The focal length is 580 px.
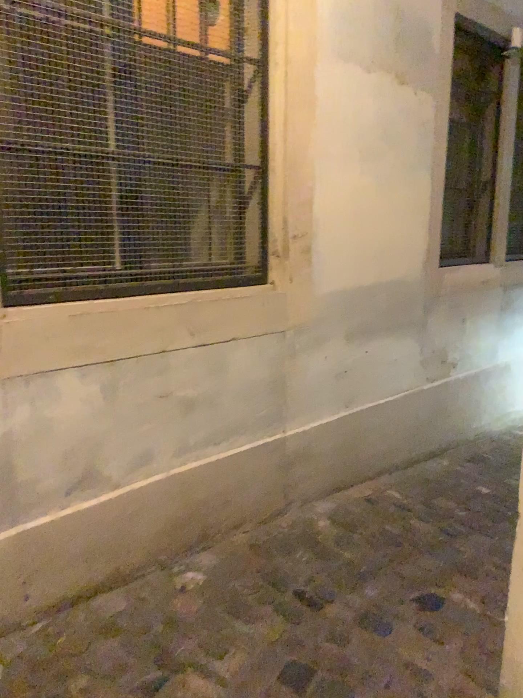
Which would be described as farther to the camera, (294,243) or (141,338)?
(294,243)

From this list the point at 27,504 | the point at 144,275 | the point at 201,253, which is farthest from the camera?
the point at 201,253

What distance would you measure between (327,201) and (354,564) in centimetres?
142

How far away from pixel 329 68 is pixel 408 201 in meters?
0.81

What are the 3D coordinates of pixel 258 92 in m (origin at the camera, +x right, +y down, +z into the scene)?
(-0.01, -0.94, 2.19)

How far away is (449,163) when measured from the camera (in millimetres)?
3303

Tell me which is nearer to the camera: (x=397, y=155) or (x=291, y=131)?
(x=291, y=131)

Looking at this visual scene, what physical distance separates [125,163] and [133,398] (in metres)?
0.76

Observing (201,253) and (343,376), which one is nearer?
(201,253)

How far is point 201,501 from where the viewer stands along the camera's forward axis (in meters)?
2.12

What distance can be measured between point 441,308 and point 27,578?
245 cm

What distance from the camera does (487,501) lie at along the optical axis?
272 centimetres

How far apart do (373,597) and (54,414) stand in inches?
46.5

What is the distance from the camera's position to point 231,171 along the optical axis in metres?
2.17

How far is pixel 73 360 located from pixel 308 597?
107 centimetres

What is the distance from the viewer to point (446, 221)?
3.30 meters

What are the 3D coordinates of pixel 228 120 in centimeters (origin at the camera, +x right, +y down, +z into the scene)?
(-12, -81, 211)

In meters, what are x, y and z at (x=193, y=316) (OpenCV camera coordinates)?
(-0.23, -0.09, 1.99)

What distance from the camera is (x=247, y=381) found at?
2.23 m

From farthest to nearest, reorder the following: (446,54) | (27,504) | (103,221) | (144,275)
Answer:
1. (446,54)
2. (144,275)
3. (103,221)
4. (27,504)

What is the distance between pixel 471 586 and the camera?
2.00 metres

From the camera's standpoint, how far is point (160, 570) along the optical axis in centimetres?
199

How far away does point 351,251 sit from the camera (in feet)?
8.41
